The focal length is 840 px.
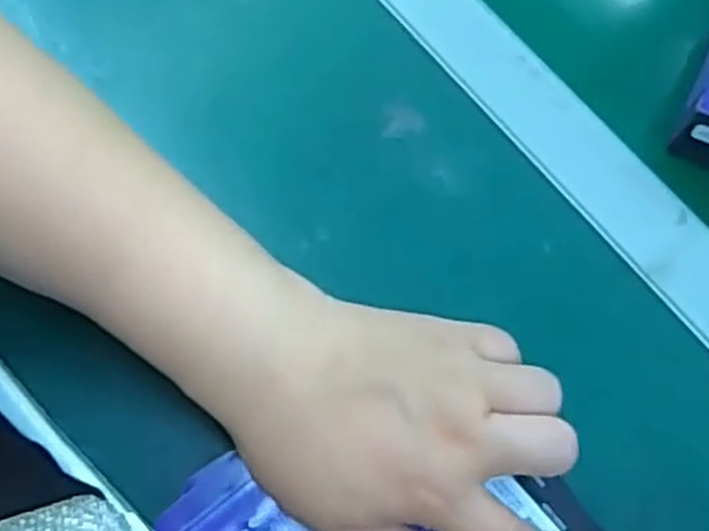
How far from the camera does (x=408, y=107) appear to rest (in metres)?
0.421

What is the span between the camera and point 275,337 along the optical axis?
296 millimetres

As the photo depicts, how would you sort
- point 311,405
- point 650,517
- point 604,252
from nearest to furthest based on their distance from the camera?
point 311,405, point 650,517, point 604,252

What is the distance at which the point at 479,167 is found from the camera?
412 mm

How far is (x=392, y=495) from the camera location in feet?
0.984

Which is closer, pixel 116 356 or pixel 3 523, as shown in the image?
pixel 3 523

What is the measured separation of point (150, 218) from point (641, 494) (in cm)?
23.4

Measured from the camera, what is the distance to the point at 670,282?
39.5 cm

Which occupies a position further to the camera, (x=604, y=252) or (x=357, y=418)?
(x=604, y=252)

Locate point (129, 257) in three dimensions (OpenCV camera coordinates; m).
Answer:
(-0.080, -0.003, 0.295)

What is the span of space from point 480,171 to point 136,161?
0.177m

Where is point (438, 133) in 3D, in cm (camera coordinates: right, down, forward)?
(4.2, -6.5, 41.8)

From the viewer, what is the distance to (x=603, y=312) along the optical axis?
392 mm

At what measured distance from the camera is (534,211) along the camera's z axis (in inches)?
15.89

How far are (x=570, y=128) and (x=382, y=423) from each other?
19.5 centimetres

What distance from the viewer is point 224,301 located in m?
0.297

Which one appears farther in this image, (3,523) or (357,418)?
(357,418)

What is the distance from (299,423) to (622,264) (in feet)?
0.608

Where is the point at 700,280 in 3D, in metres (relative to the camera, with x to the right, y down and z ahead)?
(0.160, 0.007, 0.395)

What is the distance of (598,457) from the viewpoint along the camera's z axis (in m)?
0.369

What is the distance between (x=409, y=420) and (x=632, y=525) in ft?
0.403

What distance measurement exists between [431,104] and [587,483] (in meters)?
0.193

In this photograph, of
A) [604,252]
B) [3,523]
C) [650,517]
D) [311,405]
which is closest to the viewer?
[3,523]
